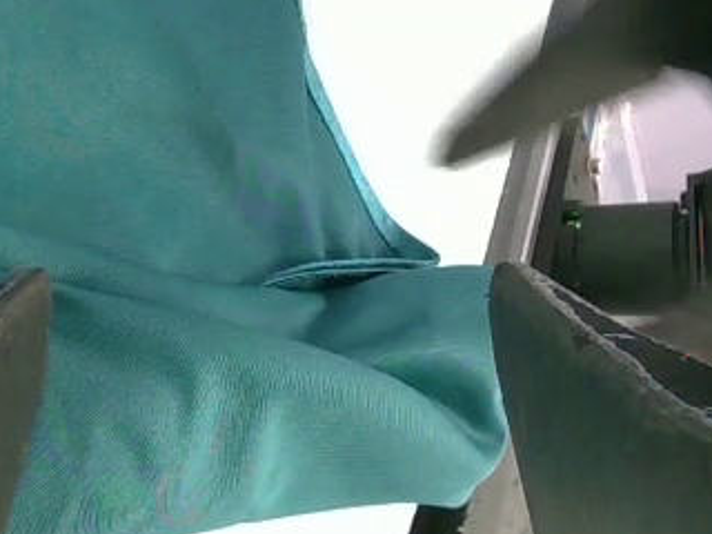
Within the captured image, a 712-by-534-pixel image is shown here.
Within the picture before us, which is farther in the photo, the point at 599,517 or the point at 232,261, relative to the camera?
the point at 232,261

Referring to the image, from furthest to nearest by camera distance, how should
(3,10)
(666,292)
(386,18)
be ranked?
1. (666,292)
2. (386,18)
3. (3,10)

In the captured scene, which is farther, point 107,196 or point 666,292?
point 666,292

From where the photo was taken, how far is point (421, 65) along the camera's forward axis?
356 mm

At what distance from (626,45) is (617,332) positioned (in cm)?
9.4

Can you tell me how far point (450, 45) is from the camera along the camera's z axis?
0.388m

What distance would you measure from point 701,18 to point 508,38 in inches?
11.33

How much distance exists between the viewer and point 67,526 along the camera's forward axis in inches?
6.02

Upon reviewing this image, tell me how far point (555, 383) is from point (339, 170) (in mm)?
169

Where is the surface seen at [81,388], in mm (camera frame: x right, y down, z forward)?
(-50, 22, 157)

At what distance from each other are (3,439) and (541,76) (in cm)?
12.8

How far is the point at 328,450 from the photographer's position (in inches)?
8.15

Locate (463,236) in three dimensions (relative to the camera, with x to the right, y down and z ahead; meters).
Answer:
(0.046, -0.014, 0.393)

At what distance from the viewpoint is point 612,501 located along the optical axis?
0.340ft

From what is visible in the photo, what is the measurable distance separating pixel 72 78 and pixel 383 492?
0.129 metres

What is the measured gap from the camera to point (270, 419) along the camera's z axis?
190mm

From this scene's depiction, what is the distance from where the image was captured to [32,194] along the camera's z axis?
0.538 feet

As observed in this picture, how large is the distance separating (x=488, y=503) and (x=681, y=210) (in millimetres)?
195

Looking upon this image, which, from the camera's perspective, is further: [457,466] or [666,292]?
[666,292]

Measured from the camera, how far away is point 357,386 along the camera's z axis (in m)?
0.207

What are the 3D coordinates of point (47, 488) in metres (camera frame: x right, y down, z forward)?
(-0.052, 0.037, 0.148)

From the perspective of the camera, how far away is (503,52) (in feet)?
1.514

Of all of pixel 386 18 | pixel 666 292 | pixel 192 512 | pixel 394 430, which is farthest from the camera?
pixel 666 292
